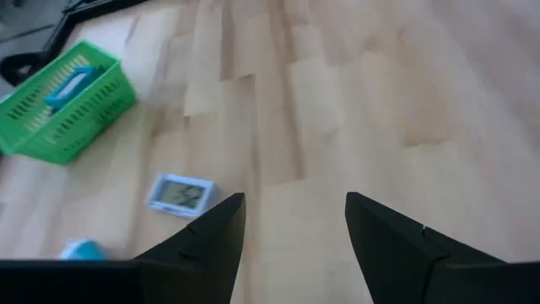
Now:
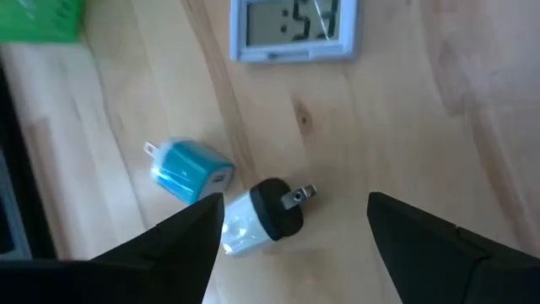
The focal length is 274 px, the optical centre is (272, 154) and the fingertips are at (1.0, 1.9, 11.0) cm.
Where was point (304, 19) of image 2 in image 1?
[186, 196]
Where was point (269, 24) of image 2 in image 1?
[171, 194]
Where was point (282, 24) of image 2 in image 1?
[176, 195]
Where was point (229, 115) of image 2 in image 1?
[132, 232]
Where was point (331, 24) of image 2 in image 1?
[196, 202]
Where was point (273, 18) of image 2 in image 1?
[174, 192]
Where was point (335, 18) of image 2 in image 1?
[199, 200]
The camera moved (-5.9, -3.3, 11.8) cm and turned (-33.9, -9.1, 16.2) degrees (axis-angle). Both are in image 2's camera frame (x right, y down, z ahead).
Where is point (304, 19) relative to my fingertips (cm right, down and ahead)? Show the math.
In image 1: (186, 196)
Lens distortion: small
With the camera's turn undone = (186, 196) rotated by (33.9, 9.1, -16.2) degrees = (220, 47)
Parallax in x = 220 − 304 = -84 px
Pixels from centre = 220 − 272 = -52 px
Depth = (focal length × move right − pixels from centre × move ahead) / parallax = (274 × (-5.9) − (-52) × 11.8) / (-84) = (-1616.6 − (-613.6)) / (-84) = -1003 / (-84) = 11.9 cm
Right of the camera = (x − centre x) × depth / focal length = (304 − 272) × 11.9 / 274 = 1.4 cm
Down from the camera = (y − centre y) × depth / focal length = (19 − 154) × 11.9 / 274 = -5.9 cm
Offset = (right, down, depth) − fingertips = (1.4, -5.9, 11.9) − (1.0, 1.9, 11.0) = (0.4, -7.8, 0.9) cm
Would the fingertips close on that exact spot? no
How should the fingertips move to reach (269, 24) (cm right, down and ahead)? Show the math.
In image 1: (171, 194)
Lens distortion: small
With the camera's turn undone = (171, 194) rotated by (33.9, 9.1, -16.2) degrees = (205, 49)
Parallax in x = 205 − 269 = -64 px
Pixels from centre = 205 − 272 = -67 px
Depth = (focal length × move right − pixels from centre × move ahead) / parallax = (274 × (-5.9) − (-67) × 11.8) / (-64) = (-1616.6 − (-790.6)) / (-64) = -826 / (-64) = 12.9 cm
Right of the camera = (x − centre x) × depth / focal length = (269 − 272) × 12.9 / 274 = -0.1 cm
Down from the camera = (y − centre y) × depth / focal length = (24 − 154) × 12.9 / 274 = -6.1 cm
Offset = (right, down, depth) − fingertips = (-0.1, -6.1, 12.9) − (1.0, 1.9, 11.0) = (-1.1, -8.0, 1.9) cm
Would the fingertips close on that exact spot? no
